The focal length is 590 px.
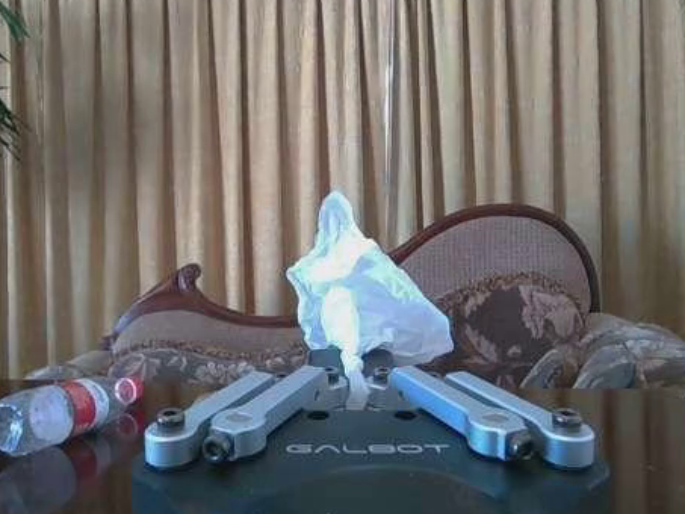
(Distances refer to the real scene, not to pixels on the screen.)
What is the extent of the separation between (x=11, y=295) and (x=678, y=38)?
3.122 m

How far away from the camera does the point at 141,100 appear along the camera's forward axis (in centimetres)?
261.5

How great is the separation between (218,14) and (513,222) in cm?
159.2

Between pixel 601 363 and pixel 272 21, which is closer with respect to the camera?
pixel 601 363

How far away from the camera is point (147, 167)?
263.5 cm

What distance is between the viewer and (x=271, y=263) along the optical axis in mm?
2587

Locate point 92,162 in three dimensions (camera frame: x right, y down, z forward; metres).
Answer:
(-1.146, -0.436, 2.651)

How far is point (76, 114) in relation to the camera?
2.638m

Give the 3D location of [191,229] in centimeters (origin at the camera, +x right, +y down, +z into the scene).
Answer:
(-67.7, -12.8, 262.5)

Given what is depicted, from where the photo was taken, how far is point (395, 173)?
8.249 feet

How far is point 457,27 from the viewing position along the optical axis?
8.208 ft

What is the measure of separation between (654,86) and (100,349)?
243.4cm

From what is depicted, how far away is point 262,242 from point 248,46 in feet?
2.855

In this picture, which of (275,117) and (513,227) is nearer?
(513,227)

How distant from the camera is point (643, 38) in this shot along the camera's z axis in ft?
8.032

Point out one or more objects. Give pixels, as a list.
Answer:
- white tissue wad (356, 284)

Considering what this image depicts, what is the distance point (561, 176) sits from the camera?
2525 mm
